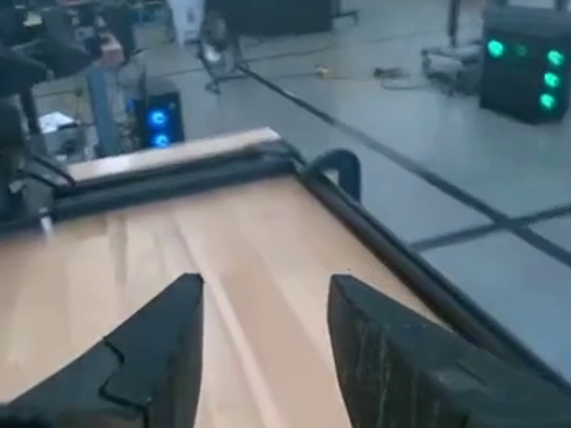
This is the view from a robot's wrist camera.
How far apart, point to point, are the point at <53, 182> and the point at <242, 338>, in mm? 370 mm
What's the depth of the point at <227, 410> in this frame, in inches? 14.1 in
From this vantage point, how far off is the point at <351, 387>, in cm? 9.5 cm
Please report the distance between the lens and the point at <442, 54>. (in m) 4.143 m
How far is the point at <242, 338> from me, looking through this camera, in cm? 42.7 cm
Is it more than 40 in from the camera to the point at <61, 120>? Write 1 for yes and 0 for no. 1
